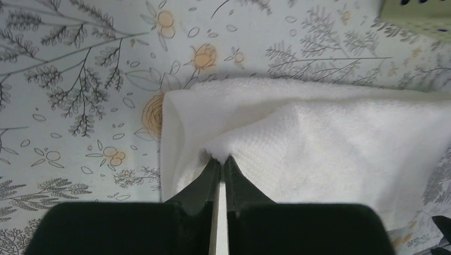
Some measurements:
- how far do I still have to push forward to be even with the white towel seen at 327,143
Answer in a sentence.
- In the pointing direction, the distance still to close between the jaws and the white towel seen at 327,143 is 0.059m.
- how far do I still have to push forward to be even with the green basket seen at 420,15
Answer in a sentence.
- In the pointing direction, the distance still to close between the jaws and the green basket seen at 420,15 is 0.124m.
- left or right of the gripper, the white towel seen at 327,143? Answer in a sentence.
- In this image, the white towel seen at 327,143 sits on the gripper's right.
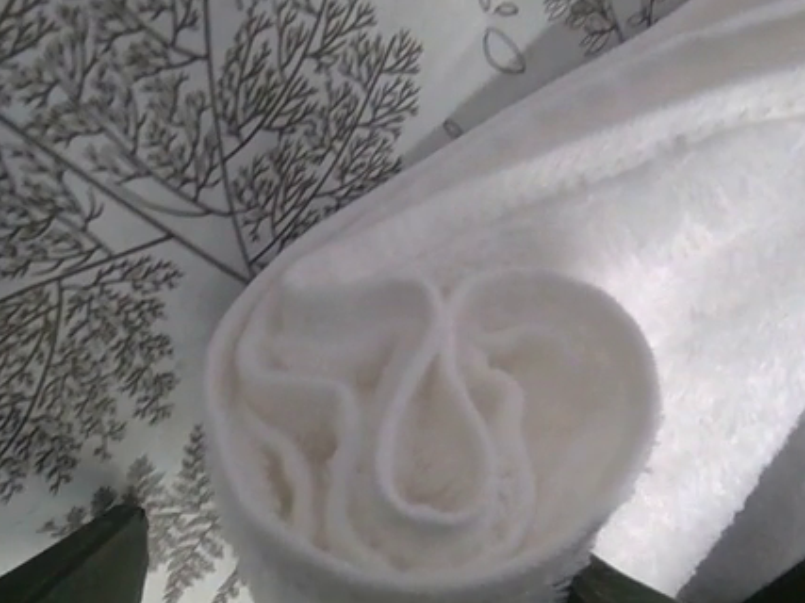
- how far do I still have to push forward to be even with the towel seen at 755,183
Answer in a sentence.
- In the pointing direction, the distance still to close between the jaws and the towel seen at 755,183 is 0.033m.
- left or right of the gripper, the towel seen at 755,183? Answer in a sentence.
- In this image, the towel seen at 755,183 sits on the gripper's right.
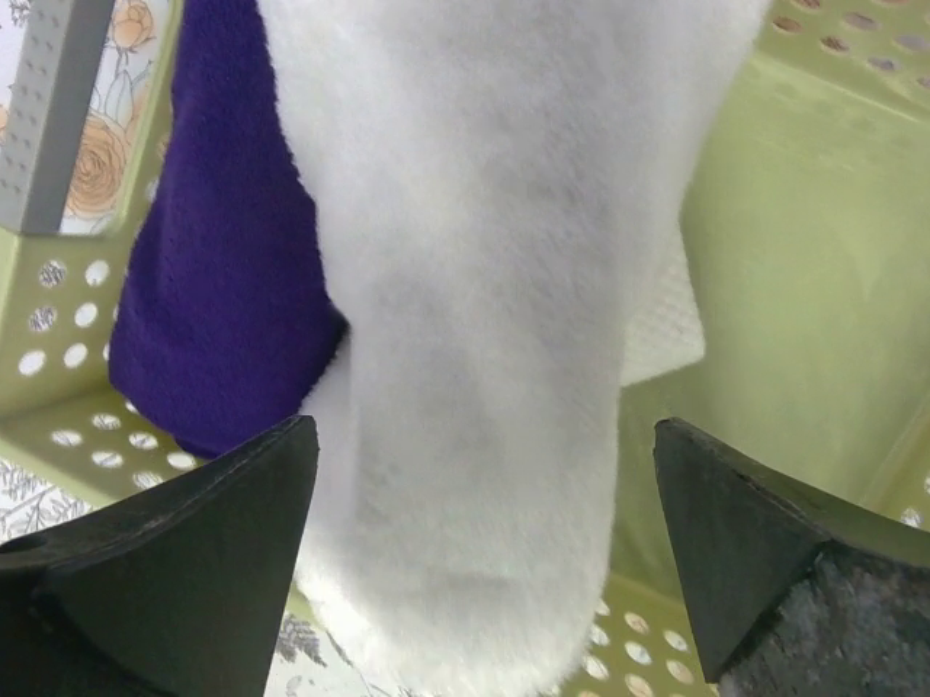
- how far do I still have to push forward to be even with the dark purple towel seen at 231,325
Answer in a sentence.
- In the pointing direction, the distance still to close between the jaws and the dark purple towel seen at 231,325 is 0.033m.
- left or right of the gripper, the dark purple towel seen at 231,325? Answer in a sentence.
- In this image, the dark purple towel seen at 231,325 sits on the gripper's left.
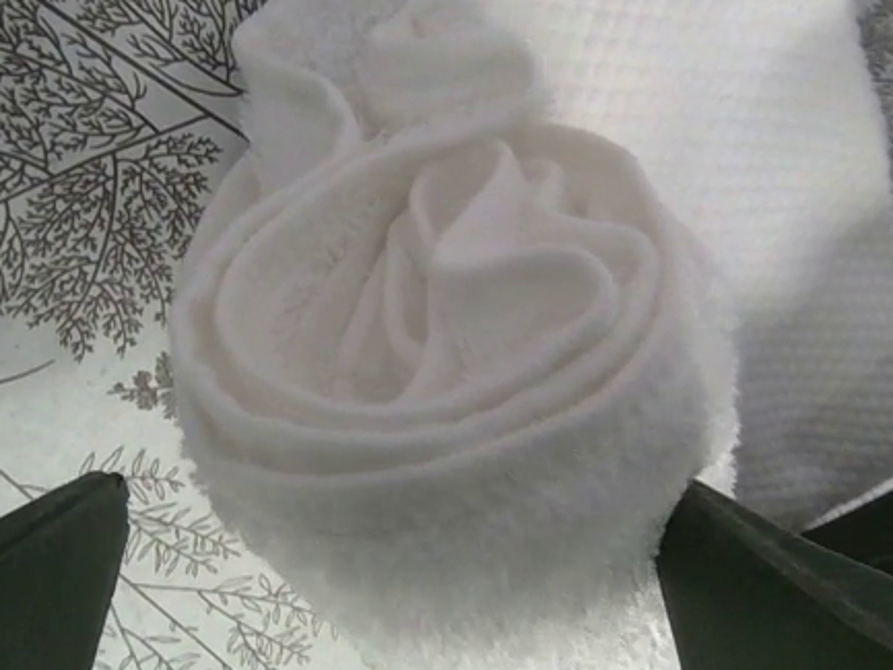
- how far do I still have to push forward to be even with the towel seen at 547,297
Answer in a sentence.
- In the pointing direction, the distance still to close between the jaws and the towel seen at 547,297 is 0.007m.
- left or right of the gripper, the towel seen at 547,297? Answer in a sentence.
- In this image, the towel seen at 547,297 sits on the gripper's right.
